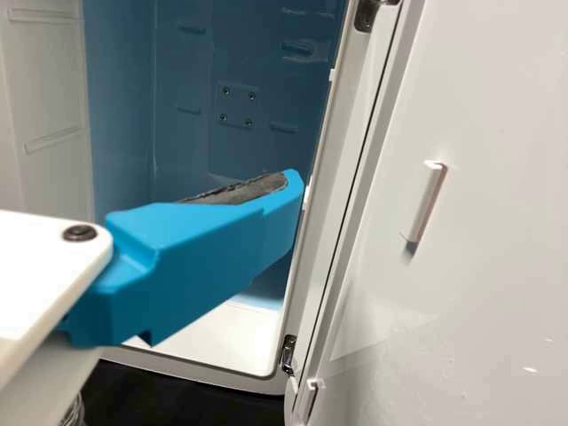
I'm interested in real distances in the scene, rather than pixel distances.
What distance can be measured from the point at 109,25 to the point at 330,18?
215mm

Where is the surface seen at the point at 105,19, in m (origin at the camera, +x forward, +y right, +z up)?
(0.343, -0.154, 0.171)

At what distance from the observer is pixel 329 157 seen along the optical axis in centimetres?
24.2

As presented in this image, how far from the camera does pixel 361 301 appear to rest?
20.9cm

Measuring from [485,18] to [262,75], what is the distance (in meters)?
0.324

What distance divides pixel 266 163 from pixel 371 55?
277mm

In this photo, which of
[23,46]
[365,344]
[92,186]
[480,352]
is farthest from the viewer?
[92,186]

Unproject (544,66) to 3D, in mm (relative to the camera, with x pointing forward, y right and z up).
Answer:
(111, 75, 42)

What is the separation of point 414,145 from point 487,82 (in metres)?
0.043

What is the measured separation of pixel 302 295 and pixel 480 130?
0.619 ft

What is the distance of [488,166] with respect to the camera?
0.128 m

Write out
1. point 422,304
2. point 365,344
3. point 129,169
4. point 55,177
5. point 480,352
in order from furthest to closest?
1. point 129,169
2. point 55,177
3. point 365,344
4. point 422,304
5. point 480,352

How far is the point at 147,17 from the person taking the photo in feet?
1.356

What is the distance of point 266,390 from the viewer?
0.338 m

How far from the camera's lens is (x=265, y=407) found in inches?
13.22

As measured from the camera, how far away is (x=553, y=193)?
10.5 cm

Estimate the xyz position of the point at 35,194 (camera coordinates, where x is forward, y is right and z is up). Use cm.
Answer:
(30.1, -18.9, 1.5)

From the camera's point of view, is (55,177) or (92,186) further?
(92,186)

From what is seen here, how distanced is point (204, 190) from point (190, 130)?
0.256 ft

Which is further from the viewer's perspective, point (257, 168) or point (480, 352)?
point (257, 168)

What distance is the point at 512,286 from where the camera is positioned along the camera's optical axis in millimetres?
116

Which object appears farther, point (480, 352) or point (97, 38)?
point (97, 38)

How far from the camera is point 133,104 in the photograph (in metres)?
0.424
